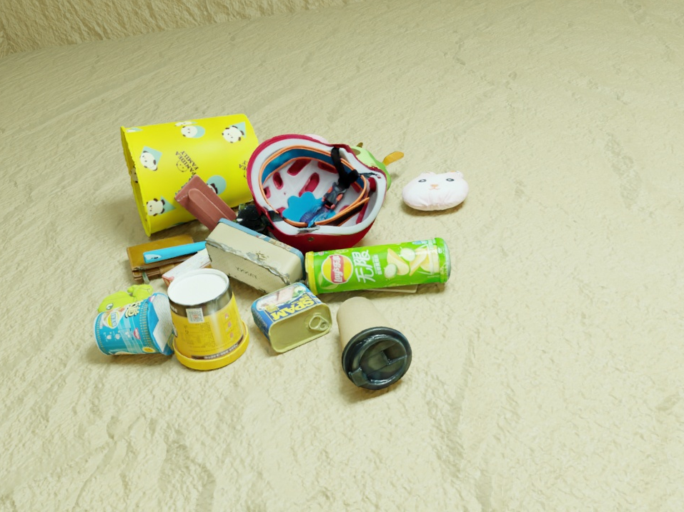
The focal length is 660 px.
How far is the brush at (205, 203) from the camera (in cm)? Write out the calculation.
Edge pixels: (189, 179), (233, 220)
True size across the line of sight ≈ 11.6 cm
Size in pixels = √((233 − 189)² + (220 − 179)²) = 60 px
Distance = focal length × true size / size in pixels = 660 × 11.6 / 60 = 127.6 cm
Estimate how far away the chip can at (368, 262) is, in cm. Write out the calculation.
Edge pixels: (306, 275), (450, 260)
True size across the line of sight ≈ 22.9 cm
Size in pixels = √((450 − 306)² + (275 − 260)²) = 145 px
Distance = focal length × true size / size in pixels = 660 × 22.9 / 145 = 104.2 cm
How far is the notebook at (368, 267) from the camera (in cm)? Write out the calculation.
Edge pixels: (305, 273), (430, 262)
True size across the line of sight ≈ 21.4 cm
Size in pixels = √((430 − 305)² + (273 − 262)²) = 125 px
Distance = focal length × true size / size in pixels = 660 × 21.4 / 125 = 113.0 cm
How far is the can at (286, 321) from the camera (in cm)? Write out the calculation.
Edge pixels: (262, 332), (326, 304)
True size across the line of sight ≈ 10.8 cm
Size in pixels = √((326 − 262)² + (332 − 304)²) = 70 px
Distance = focal length × true size / size in pixels = 660 × 10.8 / 70 = 101.8 cm
